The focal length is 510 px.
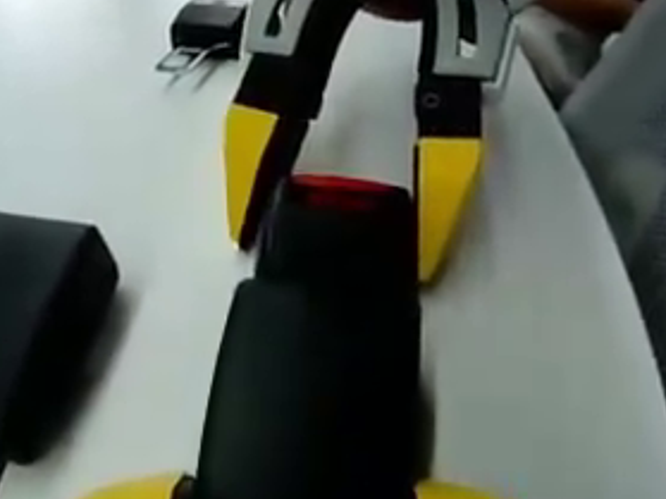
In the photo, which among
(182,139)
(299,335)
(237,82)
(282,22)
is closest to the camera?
(299,335)

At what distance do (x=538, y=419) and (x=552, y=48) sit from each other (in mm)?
807

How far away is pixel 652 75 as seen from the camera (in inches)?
8.43

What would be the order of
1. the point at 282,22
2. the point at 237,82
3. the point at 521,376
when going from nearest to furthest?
the point at 521,376 < the point at 282,22 < the point at 237,82

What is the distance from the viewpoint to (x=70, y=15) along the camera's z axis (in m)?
0.325

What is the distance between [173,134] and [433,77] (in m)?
0.122

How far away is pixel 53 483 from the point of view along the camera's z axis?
0.373 feet

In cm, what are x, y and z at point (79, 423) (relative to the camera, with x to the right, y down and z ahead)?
(-7.2, 5.1, 12.7)

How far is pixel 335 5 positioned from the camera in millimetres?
186

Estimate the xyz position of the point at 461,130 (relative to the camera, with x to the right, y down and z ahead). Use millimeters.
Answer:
(44, -39, 162)

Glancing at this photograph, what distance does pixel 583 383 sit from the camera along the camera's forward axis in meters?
0.153

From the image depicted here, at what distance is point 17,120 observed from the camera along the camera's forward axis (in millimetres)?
223

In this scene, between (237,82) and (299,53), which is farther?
(237,82)

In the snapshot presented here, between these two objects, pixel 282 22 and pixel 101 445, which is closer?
pixel 101 445

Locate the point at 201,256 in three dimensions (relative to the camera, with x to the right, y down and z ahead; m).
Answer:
(-0.046, 0.003, 0.173)

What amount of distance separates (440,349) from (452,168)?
0.059 m

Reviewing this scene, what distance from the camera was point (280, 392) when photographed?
0.107m

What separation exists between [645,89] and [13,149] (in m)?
0.322

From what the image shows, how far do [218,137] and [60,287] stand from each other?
115 millimetres

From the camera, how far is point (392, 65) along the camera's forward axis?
0.281m

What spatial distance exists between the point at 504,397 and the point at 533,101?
0.625 feet

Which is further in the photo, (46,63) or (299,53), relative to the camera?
(46,63)

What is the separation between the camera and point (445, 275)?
179mm
